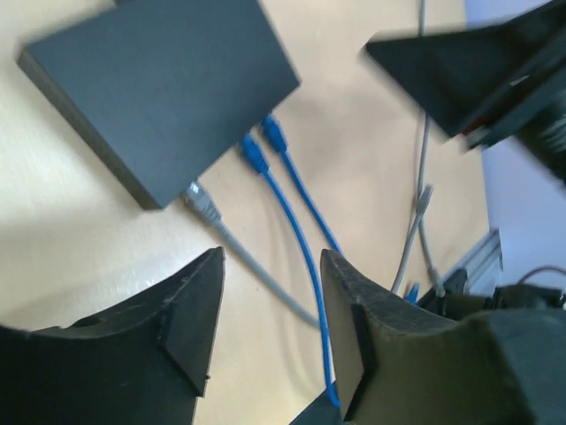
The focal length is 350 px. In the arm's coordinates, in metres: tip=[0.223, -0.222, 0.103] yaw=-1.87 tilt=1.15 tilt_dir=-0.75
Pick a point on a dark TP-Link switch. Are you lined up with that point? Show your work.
Dark TP-Link switch: at (162, 83)
Spot straight below the gripper: (168, 252)
Gap right in the image ≈ -0.020 m
Gap up in the image ≈ 0.095 m
Image right, in the arm's axes = (cos(yaw), sin(yaw)) = (cos(-1.87), sin(-1.87)) = (-0.295, -0.956)
Image up, in the arm's axes = (-sin(yaw), cos(yaw)) = (0.956, -0.295)
Move = gap right · image right + gap up · image up = -0.020 · (-0.295, -0.956) + 0.095 · (0.956, -0.295) = (0.097, -0.009) m
Target = tip + move = (0.223, -0.222) + (0.097, -0.009) = (0.320, -0.231) m
Length of the move = √(0.097² + (-0.009)²) = 0.097 m
Lined up (within 0.02 m)? 0.097 ≥ 0.02, so no
